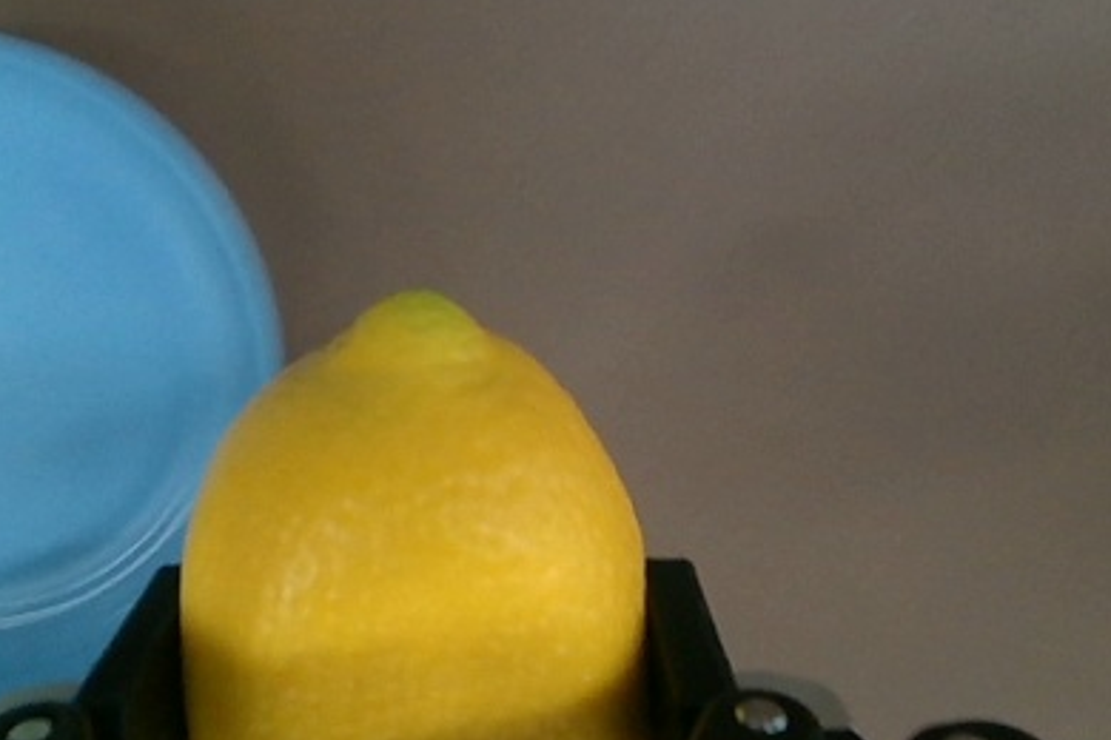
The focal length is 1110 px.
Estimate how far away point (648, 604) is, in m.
0.140
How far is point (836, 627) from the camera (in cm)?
34.8
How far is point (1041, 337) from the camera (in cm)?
34.2
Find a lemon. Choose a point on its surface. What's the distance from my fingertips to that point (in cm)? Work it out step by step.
Where the fingertips would meet: at (424, 607), depth ≈ 16.4 cm
Lemon: at (411, 579), depth ≈ 12.7 cm
Forward = object depth − fingertip depth = 12.7 − 16.4 = -3.7 cm
Right of the fingertips ≈ 0.1 cm
Down from the fingertips ≈ -1.7 cm
Total distance = √(forward² + right² + down²) = √((-3.7)² + 0.1² + (-1.7)²) = 4.1 cm
